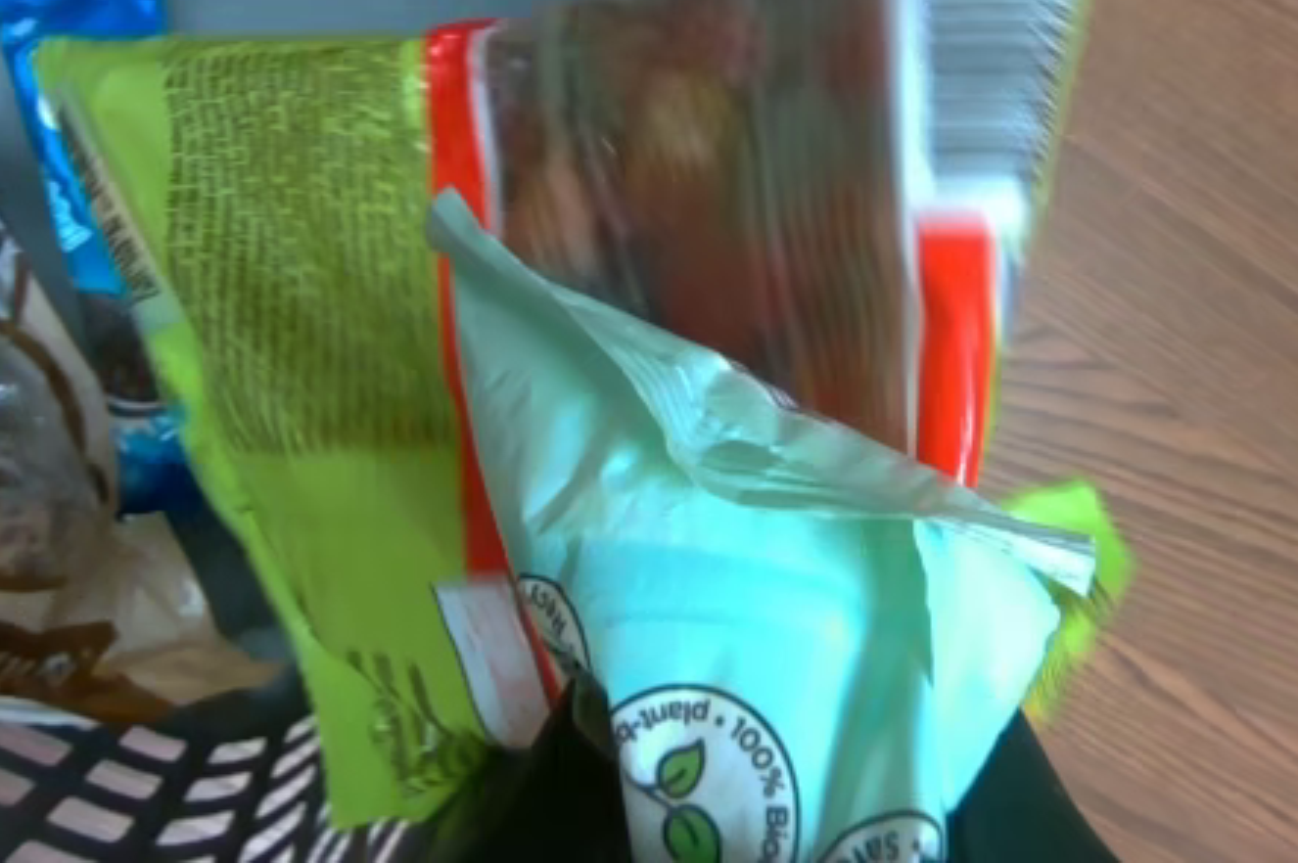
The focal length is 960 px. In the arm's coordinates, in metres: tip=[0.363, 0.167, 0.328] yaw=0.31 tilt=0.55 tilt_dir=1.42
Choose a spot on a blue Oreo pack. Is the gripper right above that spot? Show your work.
Blue Oreo pack: at (39, 7)
Spot straight below the gripper: (559, 436)
Error right in the picture ≈ -0.182 m
Error up in the picture ≈ 0.151 m
Picture right, in the arm's axes = (cos(yaw), sin(yaw)) = (cos(0.31), sin(0.31)) = (0.952, 0.305)
Picture up, in the arm's axes = (-sin(yaw), cos(yaw)) = (-0.305, 0.952)
Move = error right · picture right + error up · picture up = -0.182 · (0.952, 0.305) + 0.151 · (-0.305, 0.952) = (-0.219, 0.088) m
Goal = tip + move = (0.363, 0.167) + (-0.219, 0.088) = (0.144, 0.255) m
Distance to move = √((-0.219)² + 0.088²) = 0.236 m
Lined up (within 0.02 m)? 0.236 ≥ 0.02, so no
